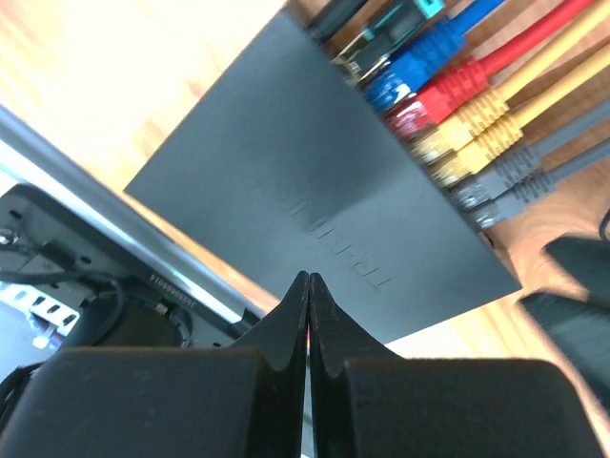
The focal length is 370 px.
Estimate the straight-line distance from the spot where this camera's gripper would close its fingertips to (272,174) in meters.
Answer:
0.045

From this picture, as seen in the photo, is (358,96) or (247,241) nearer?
(358,96)

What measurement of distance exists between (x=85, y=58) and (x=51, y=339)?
23.1cm

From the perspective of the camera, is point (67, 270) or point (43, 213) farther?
point (67, 270)

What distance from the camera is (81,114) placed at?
161mm

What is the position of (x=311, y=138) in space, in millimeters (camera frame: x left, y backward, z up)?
(0, -133, 33)

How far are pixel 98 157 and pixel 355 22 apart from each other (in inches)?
5.15

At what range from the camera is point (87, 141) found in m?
0.170

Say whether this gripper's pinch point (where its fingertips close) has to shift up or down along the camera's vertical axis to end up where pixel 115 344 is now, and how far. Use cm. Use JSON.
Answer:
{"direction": "down", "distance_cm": 4.0}

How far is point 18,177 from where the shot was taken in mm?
188

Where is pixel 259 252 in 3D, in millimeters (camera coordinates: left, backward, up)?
(24, -174, -10)

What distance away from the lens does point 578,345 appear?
0.115 meters

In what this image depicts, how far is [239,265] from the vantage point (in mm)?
181

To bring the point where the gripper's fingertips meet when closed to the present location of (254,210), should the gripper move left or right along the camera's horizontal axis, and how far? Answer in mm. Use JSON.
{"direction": "left", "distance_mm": 23}

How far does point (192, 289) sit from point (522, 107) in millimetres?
200

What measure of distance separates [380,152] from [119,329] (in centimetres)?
17.0

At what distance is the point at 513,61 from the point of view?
11.9cm

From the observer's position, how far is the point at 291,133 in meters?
0.132

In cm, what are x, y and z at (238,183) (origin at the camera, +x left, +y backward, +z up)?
(2.9, -14.9, 1.9)

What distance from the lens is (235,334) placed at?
25.7 centimetres

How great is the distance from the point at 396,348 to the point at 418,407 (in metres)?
0.246

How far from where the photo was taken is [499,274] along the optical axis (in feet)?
0.555

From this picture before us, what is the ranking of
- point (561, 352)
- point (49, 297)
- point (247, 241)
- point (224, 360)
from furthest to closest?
point (49, 297) → point (247, 241) → point (561, 352) → point (224, 360)

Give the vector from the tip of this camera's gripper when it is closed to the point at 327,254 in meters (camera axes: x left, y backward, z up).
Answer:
(-0.008, -0.022, 0.010)

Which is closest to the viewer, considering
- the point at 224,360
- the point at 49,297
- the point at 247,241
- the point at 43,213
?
the point at 224,360

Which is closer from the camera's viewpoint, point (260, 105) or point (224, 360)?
point (224, 360)
